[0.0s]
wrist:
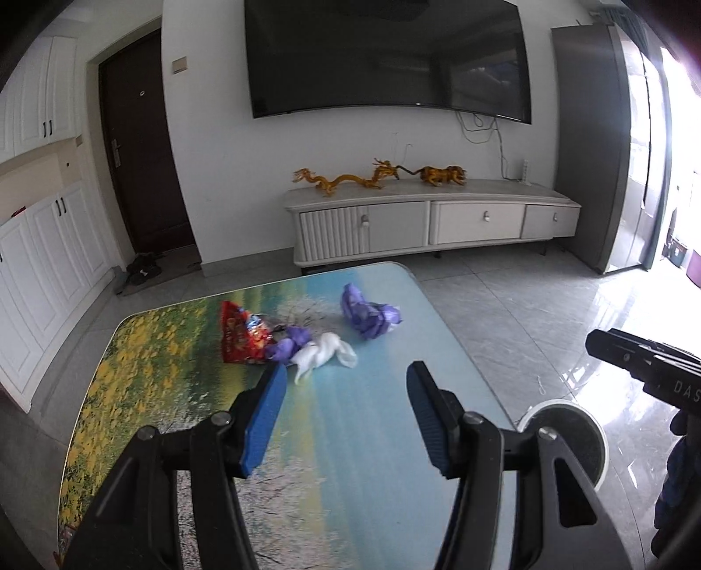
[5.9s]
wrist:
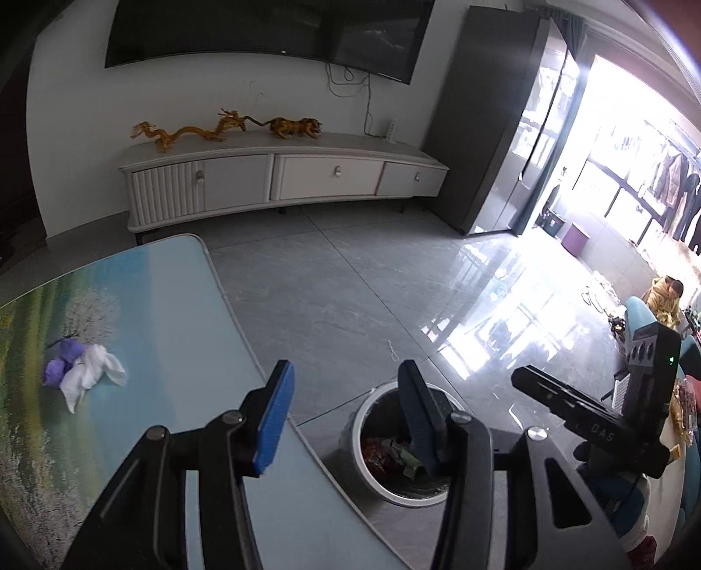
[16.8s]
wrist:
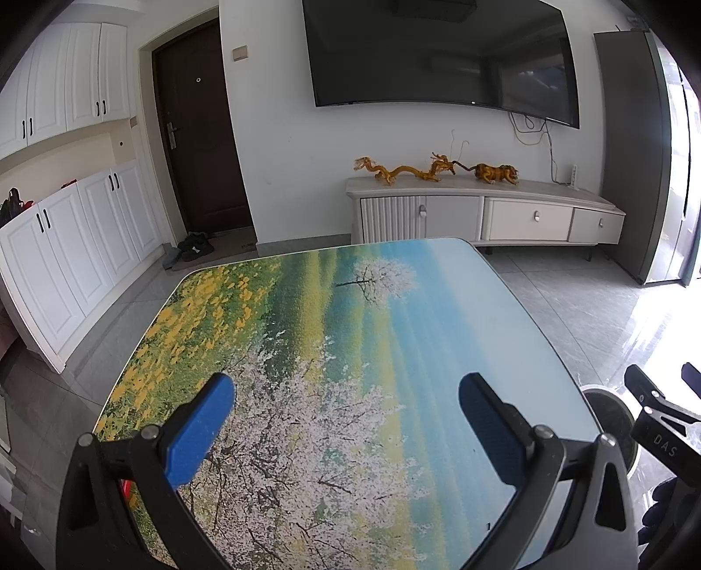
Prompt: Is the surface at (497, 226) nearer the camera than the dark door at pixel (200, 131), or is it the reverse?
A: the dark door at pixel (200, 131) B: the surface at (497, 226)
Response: B: the surface at (497, 226)

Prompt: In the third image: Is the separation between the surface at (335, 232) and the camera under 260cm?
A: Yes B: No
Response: A: Yes

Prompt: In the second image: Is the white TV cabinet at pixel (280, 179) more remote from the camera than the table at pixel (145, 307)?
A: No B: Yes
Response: B: Yes

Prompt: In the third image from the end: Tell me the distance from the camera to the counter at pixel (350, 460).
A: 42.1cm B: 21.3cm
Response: B: 21.3cm

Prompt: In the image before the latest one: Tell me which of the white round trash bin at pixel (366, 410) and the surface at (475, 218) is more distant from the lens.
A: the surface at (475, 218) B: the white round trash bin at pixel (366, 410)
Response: A: the surface at (475, 218)

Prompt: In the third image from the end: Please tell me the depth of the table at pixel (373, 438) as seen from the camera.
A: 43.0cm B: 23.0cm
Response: B: 23.0cm

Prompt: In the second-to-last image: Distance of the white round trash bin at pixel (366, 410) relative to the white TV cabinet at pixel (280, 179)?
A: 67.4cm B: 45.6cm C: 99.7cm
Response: C: 99.7cm

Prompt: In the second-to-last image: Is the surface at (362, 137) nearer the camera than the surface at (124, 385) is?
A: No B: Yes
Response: A: No

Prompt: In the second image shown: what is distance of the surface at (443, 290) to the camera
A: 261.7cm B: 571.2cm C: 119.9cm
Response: C: 119.9cm

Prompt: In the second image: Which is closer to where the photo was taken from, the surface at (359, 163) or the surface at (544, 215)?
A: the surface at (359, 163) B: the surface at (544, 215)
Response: A: the surface at (359, 163)

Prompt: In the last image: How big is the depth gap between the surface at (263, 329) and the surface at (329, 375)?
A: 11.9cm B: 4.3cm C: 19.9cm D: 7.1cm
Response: D: 7.1cm

